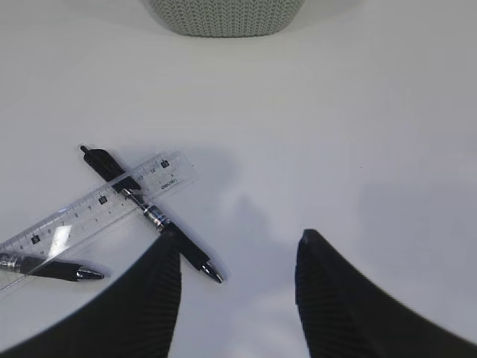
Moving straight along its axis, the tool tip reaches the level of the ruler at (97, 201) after 13.0cm.
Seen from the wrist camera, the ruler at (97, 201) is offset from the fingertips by 9.6cm to the left.
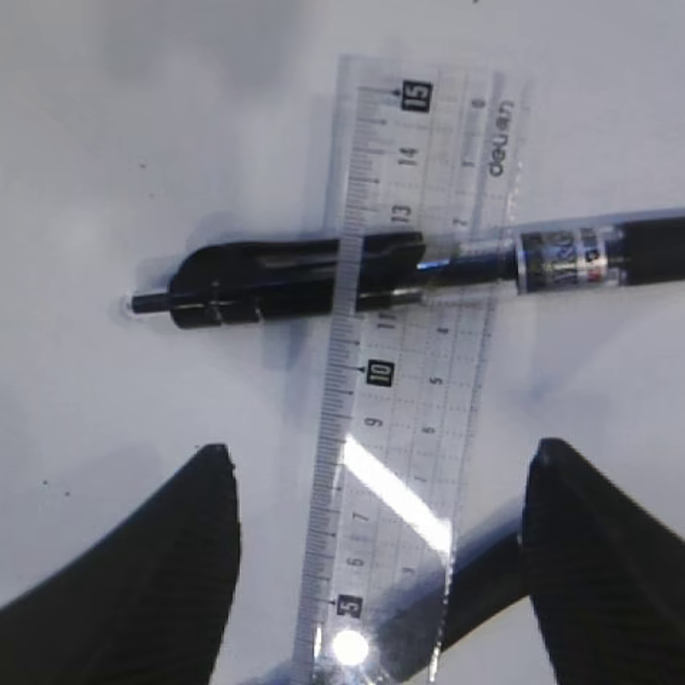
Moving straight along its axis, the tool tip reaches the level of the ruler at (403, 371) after 1.5cm.
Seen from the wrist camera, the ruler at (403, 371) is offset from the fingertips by 0.6cm to the right.
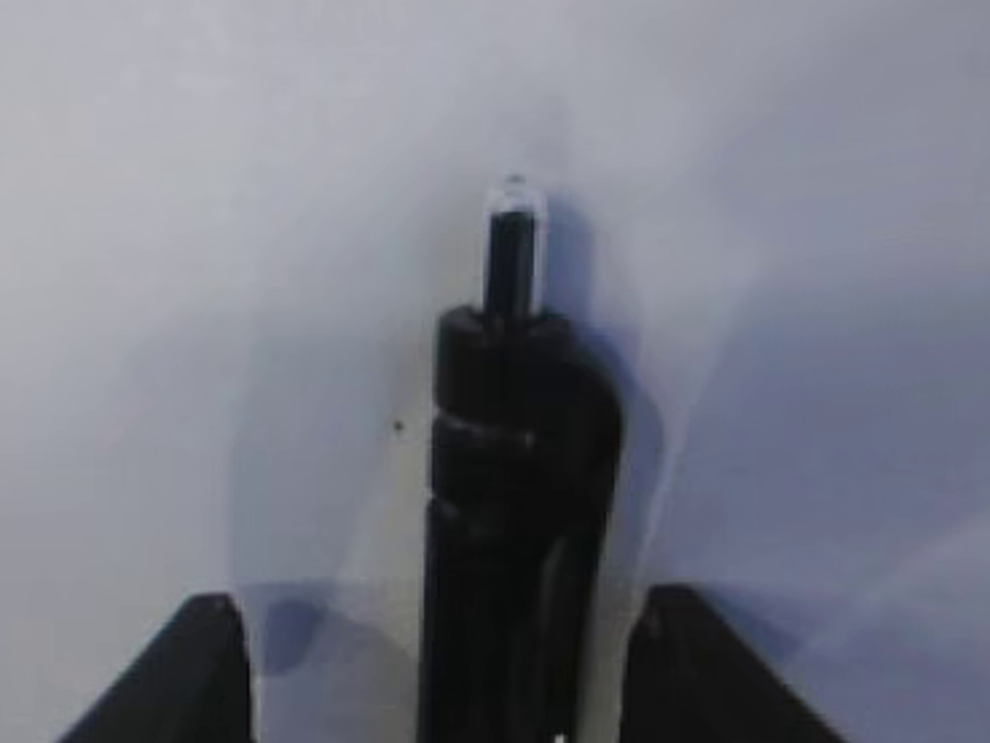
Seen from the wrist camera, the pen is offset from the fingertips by 0.5cm to the right.
